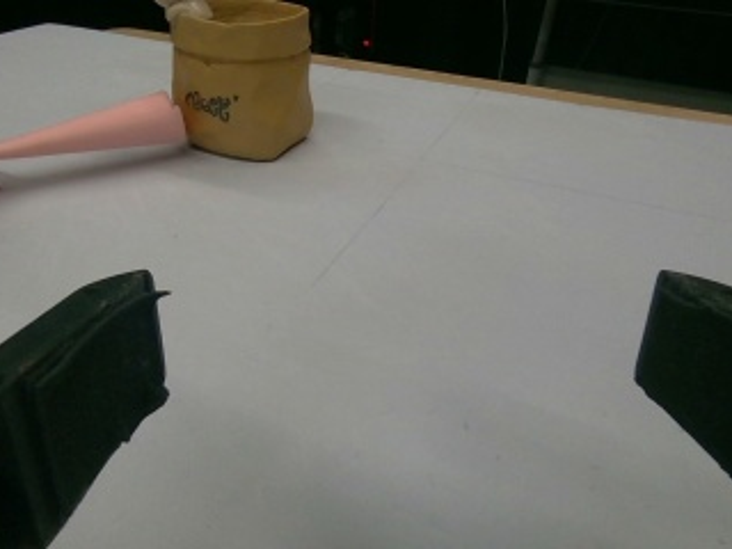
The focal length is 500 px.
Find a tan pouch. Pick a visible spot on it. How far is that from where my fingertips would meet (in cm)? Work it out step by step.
Where the fingertips would meet: pixel (397, 303), depth ≈ 11.2 cm
Tan pouch: pixel (243, 97), depth ≈ 27.0 cm
Ahead = object depth − fingertip depth = 27.0 − 11.2 = 15.8 cm
Right of the fingertips ≈ -7.1 cm
Down from the fingertips ≈ -10.3 cm
Distance = √(ahead² + right² + down²) = √(15.8² + (-7.1)² + (-10.3)²) = 20.2 cm
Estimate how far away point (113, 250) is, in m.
0.22
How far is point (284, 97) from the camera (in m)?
0.28
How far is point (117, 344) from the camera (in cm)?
7.1
